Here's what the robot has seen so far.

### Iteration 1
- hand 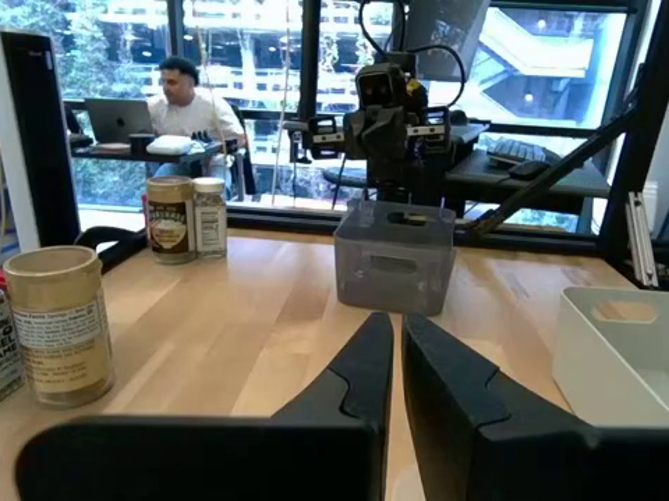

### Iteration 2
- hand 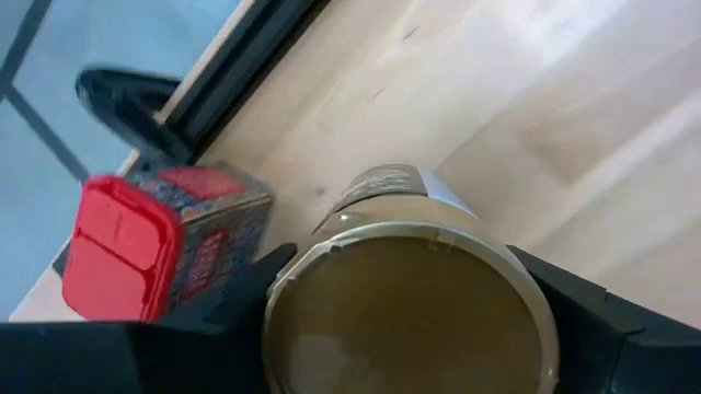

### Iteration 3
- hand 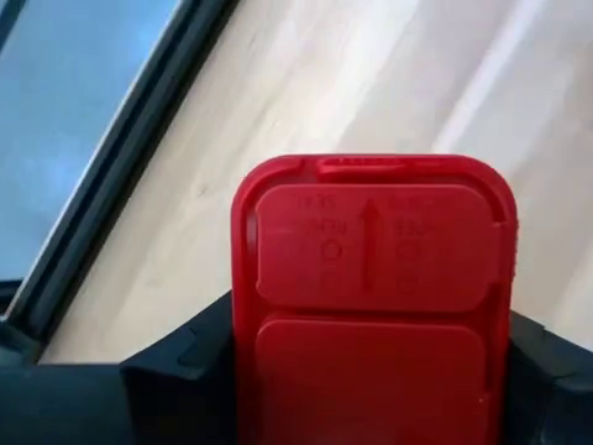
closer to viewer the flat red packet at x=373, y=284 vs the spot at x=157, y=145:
the flat red packet at x=373, y=284
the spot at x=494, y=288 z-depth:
7 cm
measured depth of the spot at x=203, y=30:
23 cm
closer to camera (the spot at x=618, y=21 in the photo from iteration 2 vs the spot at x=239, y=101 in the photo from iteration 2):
the spot at x=618, y=21 in the photo from iteration 2
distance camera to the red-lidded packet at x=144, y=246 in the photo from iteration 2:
13 cm
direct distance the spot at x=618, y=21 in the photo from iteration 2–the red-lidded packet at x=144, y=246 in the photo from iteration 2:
21 cm
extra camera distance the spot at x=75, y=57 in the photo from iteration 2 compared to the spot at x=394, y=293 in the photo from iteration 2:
118 cm
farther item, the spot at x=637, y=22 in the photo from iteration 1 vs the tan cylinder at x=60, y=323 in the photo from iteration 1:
the spot at x=637, y=22 in the photo from iteration 1
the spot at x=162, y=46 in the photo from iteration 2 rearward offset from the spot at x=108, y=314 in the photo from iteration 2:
97 cm
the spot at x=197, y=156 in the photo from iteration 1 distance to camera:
206 cm
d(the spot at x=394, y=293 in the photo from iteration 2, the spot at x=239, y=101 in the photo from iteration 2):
16 cm
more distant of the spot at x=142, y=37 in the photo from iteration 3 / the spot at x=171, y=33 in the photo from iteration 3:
the spot at x=142, y=37 in the photo from iteration 3
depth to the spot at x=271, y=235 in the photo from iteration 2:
21 cm
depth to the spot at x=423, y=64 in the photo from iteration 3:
22 cm
